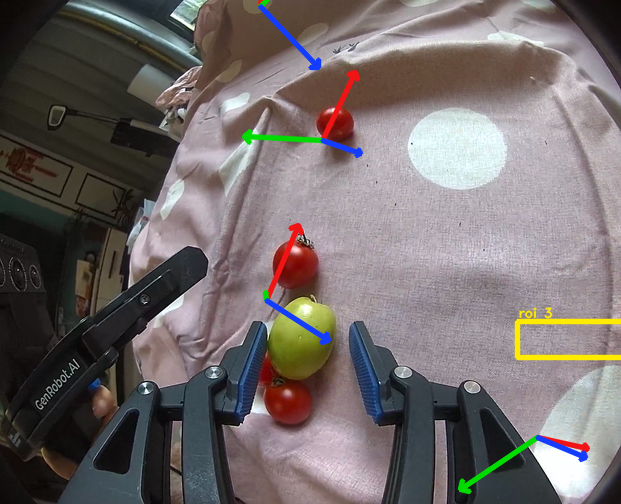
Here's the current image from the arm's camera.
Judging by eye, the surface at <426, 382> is 0.069 meters from the camera.
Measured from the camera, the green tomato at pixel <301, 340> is 0.113 meters away.
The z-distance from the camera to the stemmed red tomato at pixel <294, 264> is 0.138 meters.
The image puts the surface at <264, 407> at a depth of 0.136 meters.
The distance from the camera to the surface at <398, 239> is 0.127 meters.
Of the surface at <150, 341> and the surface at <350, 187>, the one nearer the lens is the surface at <350, 187>.
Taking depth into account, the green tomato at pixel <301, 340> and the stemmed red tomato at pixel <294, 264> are 0.045 meters apart.
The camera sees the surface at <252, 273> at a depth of 0.178 meters.
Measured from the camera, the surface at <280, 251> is 0.142 meters away.
